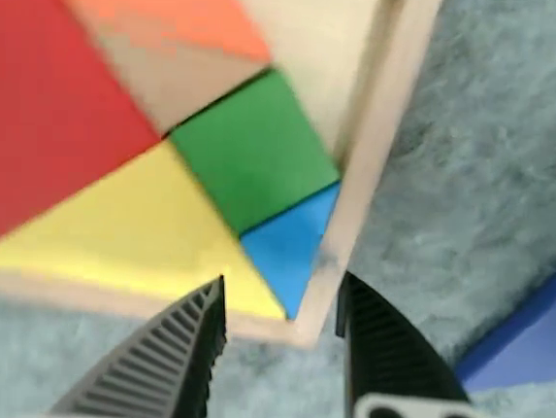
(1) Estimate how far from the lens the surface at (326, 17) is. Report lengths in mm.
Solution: Depth: 106 millimeters.
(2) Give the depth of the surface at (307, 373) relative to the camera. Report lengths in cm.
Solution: Depth: 17.5 centimeters.
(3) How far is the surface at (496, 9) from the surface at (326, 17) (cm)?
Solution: 4.7 centimeters or so.
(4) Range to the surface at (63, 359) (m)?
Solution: 0.147 meters.
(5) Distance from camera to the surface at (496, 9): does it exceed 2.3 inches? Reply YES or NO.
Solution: YES.
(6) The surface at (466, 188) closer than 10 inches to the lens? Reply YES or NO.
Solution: YES.
